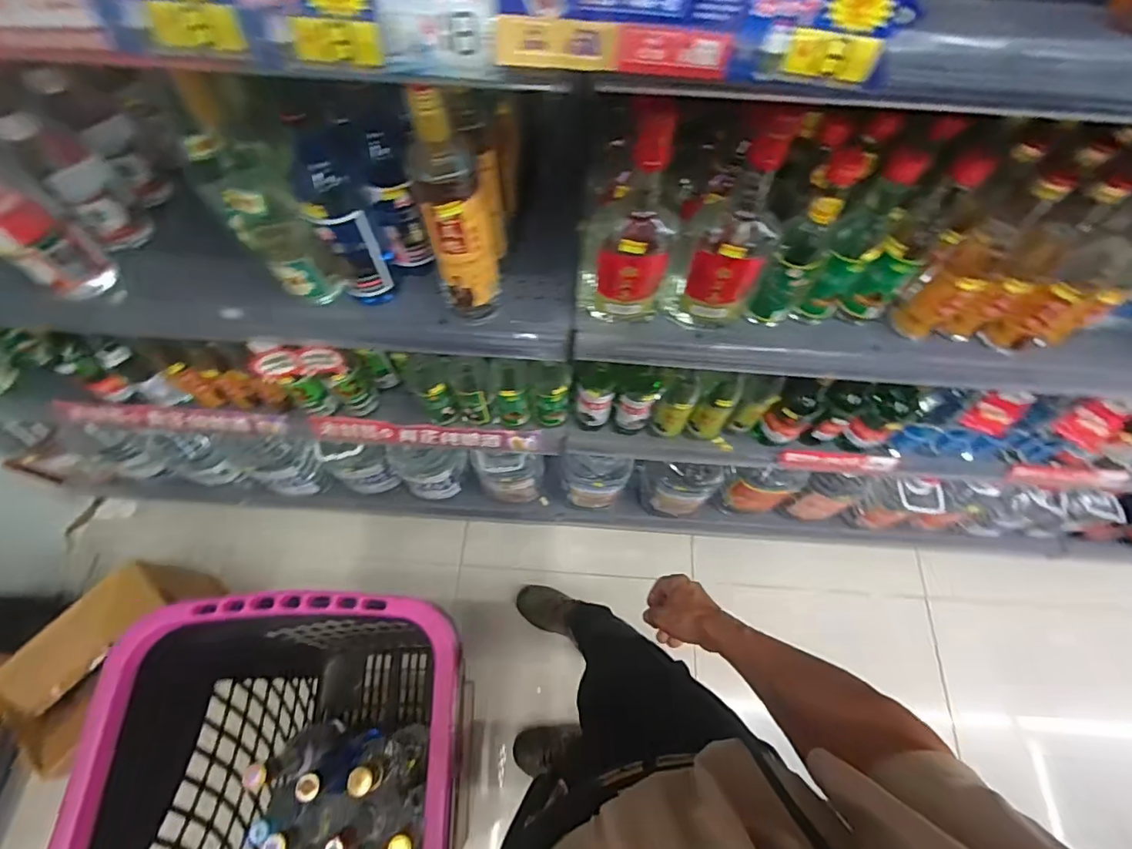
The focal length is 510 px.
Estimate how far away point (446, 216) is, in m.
0.470
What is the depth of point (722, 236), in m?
0.484
